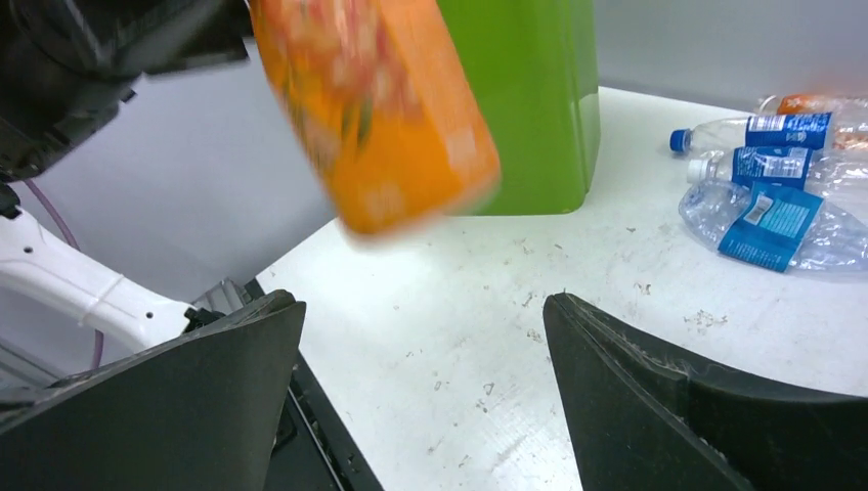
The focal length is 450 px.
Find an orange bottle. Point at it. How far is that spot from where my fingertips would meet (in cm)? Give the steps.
Where the fingertips would meet: pixel (421, 299), depth ≈ 14.9 cm
Orange bottle: pixel (359, 56), depth ≈ 12.0 cm
Forward = object depth - fingertip depth = 12.0 - 14.9 = -2.9 cm
Right of the fingertips ≈ -1.6 cm
Down from the fingertips ≈ -6.9 cm
Total distance = √(forward² + right² + down²) = √((-2.9)² + (-1.6)² + (-6.9)²) = 7.7 cm
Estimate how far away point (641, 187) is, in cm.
60.9
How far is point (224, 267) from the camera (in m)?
0.795
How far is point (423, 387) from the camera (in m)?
0.508
